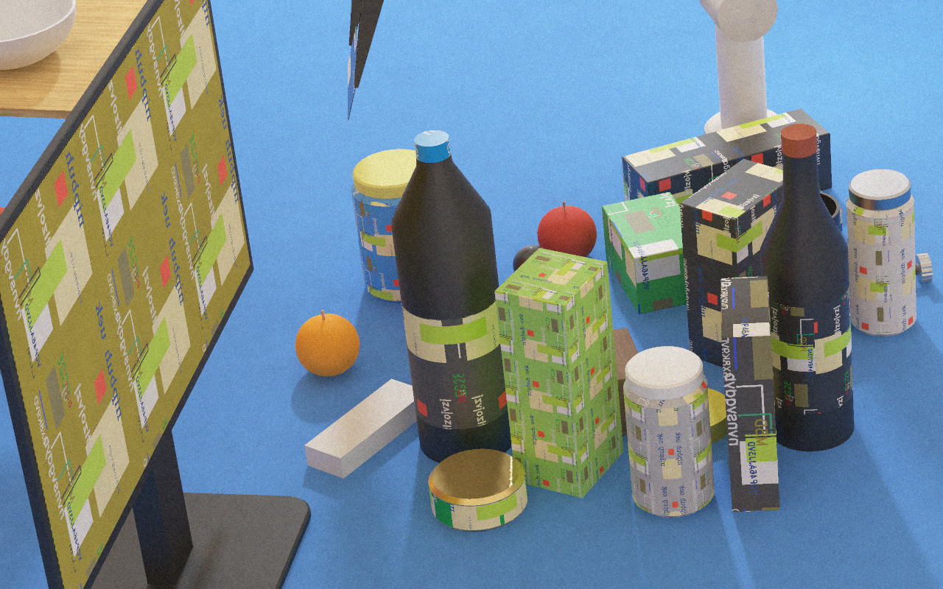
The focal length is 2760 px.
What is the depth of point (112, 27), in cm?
268.1
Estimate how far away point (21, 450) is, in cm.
199.8
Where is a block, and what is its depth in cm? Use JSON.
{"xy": [363, 430], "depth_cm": 251.1}
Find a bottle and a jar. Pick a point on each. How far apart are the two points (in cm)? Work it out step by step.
Bottle: at (808, 306), depth ≈ 237.3 cm
Jar: at (668, 431), depth ≈ 233.2 cm
Gap in the image plane ≈ 16.3 cm
Depth gap = 237.3 - 233.2 = 4.1 cm
Distance = √(gap in the image plane² + depth gap²) = √(16.3² + 4.1²) = 16.8 cm
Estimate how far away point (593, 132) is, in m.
3.018
